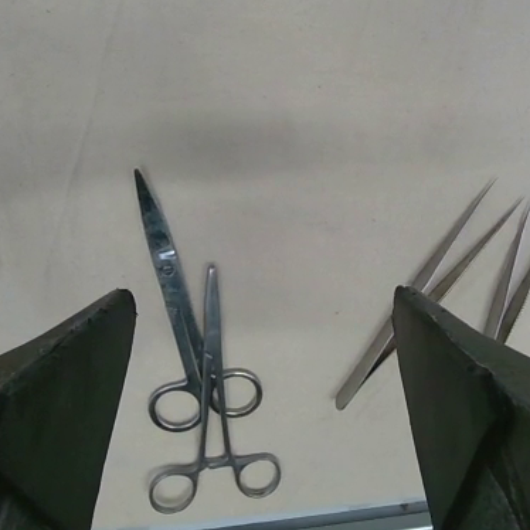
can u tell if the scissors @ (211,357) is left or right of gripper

For the scissors @ (211,357), it's left.

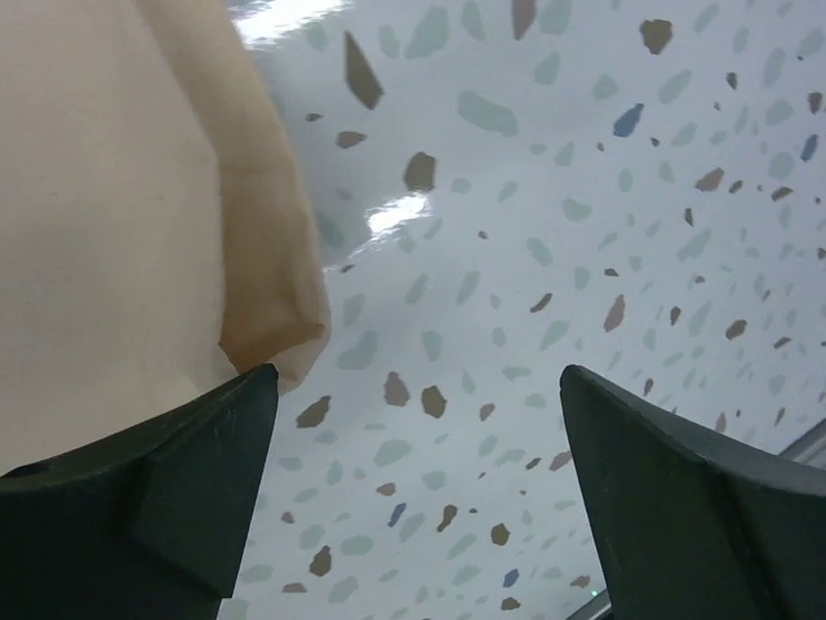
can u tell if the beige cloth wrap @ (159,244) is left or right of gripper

For the beige cloth wrap, it's left.

